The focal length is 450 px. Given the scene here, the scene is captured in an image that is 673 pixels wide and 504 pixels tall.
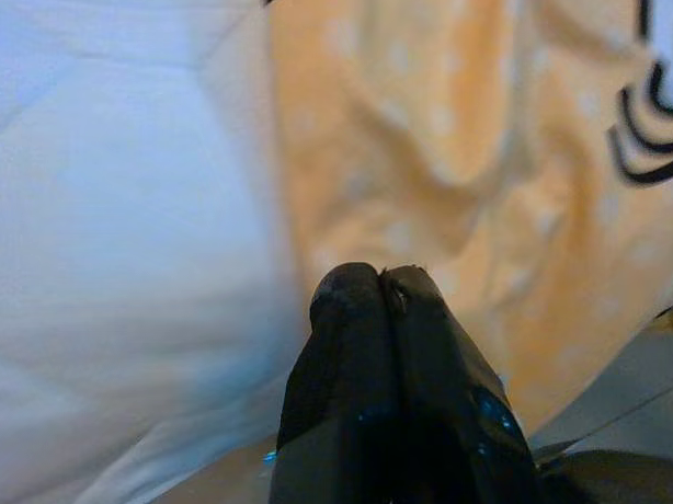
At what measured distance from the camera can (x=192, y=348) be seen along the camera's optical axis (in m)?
0.136

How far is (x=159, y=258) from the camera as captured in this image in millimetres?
128

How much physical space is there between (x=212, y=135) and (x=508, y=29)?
11.0 centimetres

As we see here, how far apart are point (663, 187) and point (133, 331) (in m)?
0.203

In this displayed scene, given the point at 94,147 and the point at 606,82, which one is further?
the point at 606,82

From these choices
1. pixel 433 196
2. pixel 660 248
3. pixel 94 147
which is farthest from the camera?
pixel 660 248

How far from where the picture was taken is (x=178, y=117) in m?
0.133

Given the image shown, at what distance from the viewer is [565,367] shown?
20.1 cm

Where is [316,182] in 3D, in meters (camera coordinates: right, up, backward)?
(-0.006, 0.022, -0.141)

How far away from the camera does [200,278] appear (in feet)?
0.434

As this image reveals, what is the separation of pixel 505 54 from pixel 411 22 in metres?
0.037

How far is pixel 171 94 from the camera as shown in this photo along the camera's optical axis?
0.439 ft

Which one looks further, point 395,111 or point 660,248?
point 660,248

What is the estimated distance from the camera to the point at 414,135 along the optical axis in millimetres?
141

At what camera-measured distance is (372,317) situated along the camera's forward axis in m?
0.074

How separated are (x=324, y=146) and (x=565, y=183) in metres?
0.100

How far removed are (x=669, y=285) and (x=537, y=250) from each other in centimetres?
6.6

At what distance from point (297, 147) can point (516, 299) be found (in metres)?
0.106

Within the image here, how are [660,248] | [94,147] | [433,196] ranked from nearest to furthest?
1. [94,147]
2. [433,196]
3. [660,248]

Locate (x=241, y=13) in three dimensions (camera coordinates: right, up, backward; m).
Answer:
(-0.031, 0.077, -0.144)

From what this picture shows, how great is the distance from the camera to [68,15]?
0.422 ft

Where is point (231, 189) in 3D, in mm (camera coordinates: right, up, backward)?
(-32, 19, -137)
